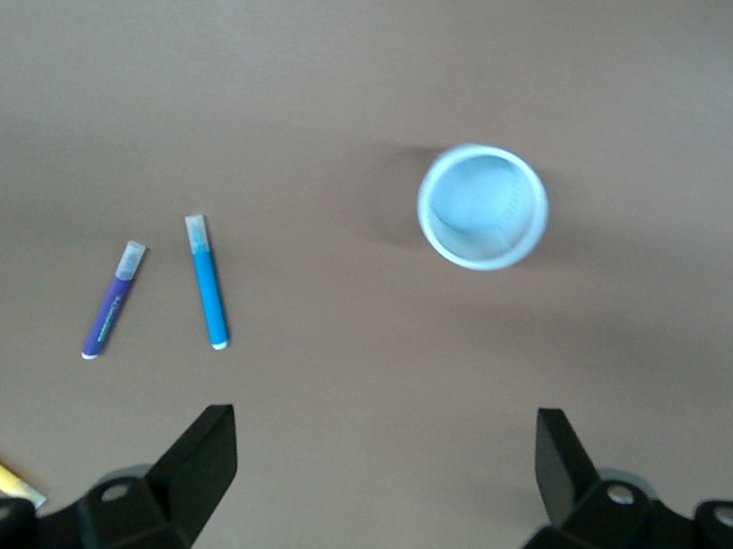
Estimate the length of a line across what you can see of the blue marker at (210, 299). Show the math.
Real size: about 13.3 cm
Opposite edges: (194, 215), (220, 349)
Size in pixels = sqrt((220 - 194)^2 + (349 - 215)^2) = 136 px
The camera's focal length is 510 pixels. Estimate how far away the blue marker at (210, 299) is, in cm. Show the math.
Distance from the camera = focal length * real size / size in pixels = 510 * 13.3 / 136 = 49.9 cm
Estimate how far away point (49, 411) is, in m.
0.524
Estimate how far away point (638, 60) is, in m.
0.434
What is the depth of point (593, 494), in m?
0.106
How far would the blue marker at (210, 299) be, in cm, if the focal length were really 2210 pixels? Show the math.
Distance from the camera = focal length * real size / size in pixels = 2210 * 13.3 / 136 = 216.1 cm
